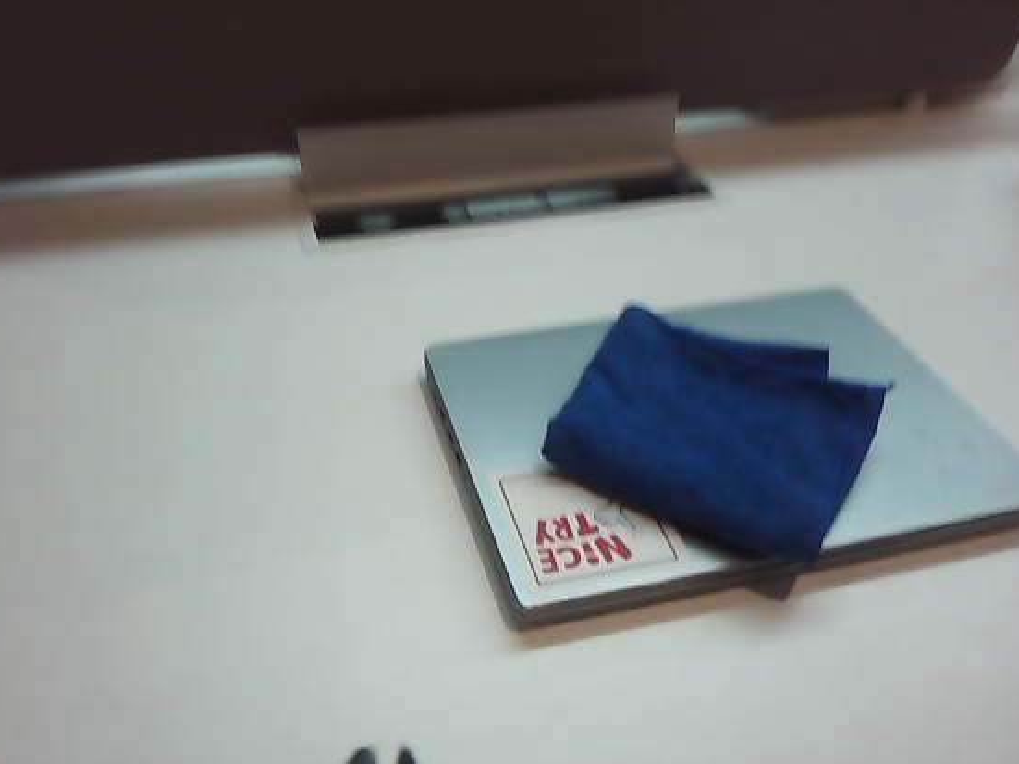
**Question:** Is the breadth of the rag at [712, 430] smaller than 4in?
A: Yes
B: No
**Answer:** B

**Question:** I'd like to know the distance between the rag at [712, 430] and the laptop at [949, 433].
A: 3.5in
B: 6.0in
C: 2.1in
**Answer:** B

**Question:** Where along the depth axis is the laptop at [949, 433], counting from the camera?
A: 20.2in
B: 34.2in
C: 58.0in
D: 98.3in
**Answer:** A

